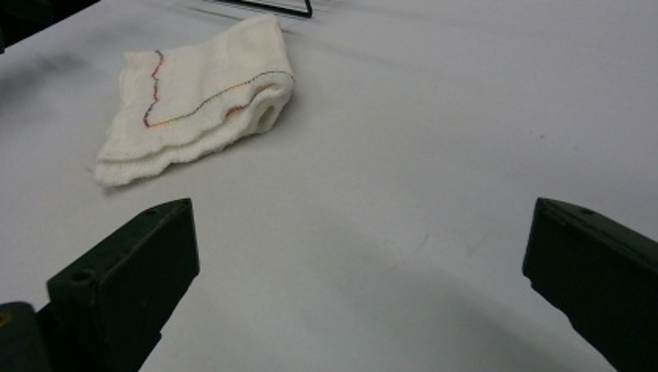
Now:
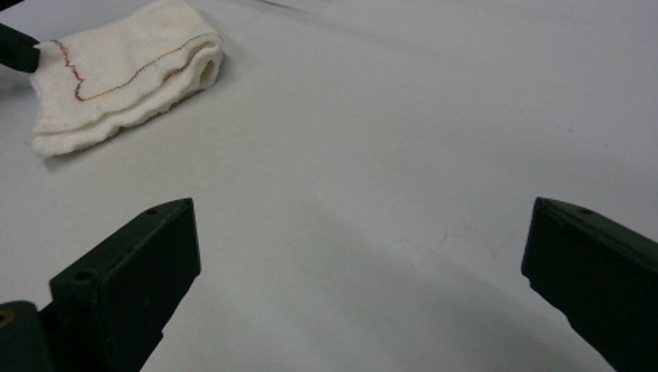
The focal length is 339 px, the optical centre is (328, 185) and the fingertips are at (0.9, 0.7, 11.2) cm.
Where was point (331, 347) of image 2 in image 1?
[319, 344]
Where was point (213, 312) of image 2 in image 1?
[212, 313]
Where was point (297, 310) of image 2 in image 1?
[288, 310]
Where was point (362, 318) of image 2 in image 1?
[348, 315]
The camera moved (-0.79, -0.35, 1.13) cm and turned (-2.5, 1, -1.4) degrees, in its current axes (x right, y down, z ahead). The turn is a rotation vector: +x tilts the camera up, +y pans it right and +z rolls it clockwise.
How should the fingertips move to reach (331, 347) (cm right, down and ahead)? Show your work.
In image 1: (319, 344)
Lens distortion: small
Corrected for the turn = (319, 344) rotated by (2.5, -1, 1.4) degrees = (310, 326)
Disparity in x = 310 − 331 = -21 px
Pixels from centre = 310 − 328 = -18 px
Depth = (focal length × move right − pixels from centre × move ahead) ÷ disparity = (339 × (-0.79) − (-18) × 1.13) ÷ (-21) = (-267.81 − (-20.34)) ÷ (-21) = -247.47 ÷ (-21) = 11.8 cm
Right of the camera = (x − centre x) × depth ÷ focal length = (331 − 328) × 11.8 ÷ 339 = 0.1 cm
Down from the camera = (y − centre y) × depth ÷ focal length = (347 − 185) × 11.8 ÷ 339 = 5.6 cm
From the fingertips = (right, down, depth) − fingertips = (0.1, 5.6, 11.8) − (0.9, 0.7, 11.2) = (-0.8, 4.9, 0.6) cm
Between the fingers? no
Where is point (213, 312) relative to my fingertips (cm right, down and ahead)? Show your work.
In image 1: (212, 313)
Lens distortion: small
Corrected for the turn = (212, 313) rotated by (2.5, -1, 1.4) degrees = (204, 294)
Disparity in y = 294 − 312 = -18 px
Pixels from centre = 294 − 185 = 109 px
Depth = (focal length × move down − pixels from centre × move ahead) ÷ disparity = (339 × (-0.35) − 109 × 1.13) ÷ (-18) = (-118.65 − 123.17) ÷ (-18) = -241.82 ÷ (-18) = 13.4 cm
Right of the camera = (x − centre x) × depth ÷ focal length = (213 − 328) × 13.4 ÷ 339 = -4.5 cm
Down from the camera = (y − centre y) × depth ÷ focal length = (312 − 185) × 13.4 ÷ 339 = 5.0 cm
From the fingertips = (right, down, depth) − fingertips = (-4.5, 5.0, 13.4) − (0.9, 0.7, 11.2) = (-5.4, 4.3, 2.2) cm
Between the fingers? no
